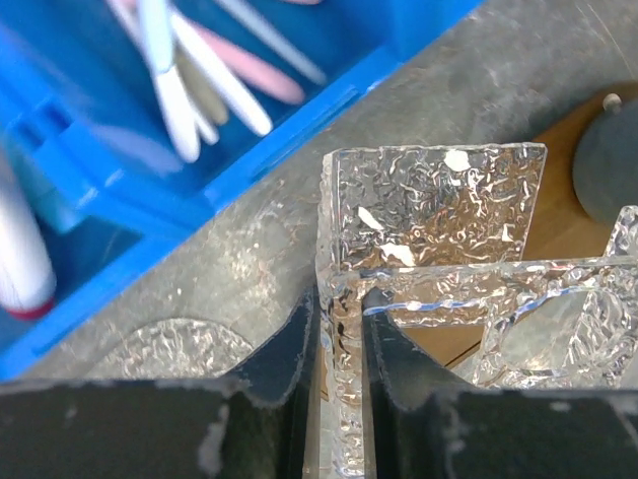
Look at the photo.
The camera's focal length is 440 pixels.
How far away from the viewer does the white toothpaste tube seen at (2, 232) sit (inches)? Approximately 8 in.
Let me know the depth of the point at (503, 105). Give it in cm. Approximately 29 cm.
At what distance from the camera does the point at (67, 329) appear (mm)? Approximately 251 mm.
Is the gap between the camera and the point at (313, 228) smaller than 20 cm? No.
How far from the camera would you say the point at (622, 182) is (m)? Approximately 0.22 m.
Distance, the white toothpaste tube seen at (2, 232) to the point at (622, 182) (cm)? Approximately 30 cm.
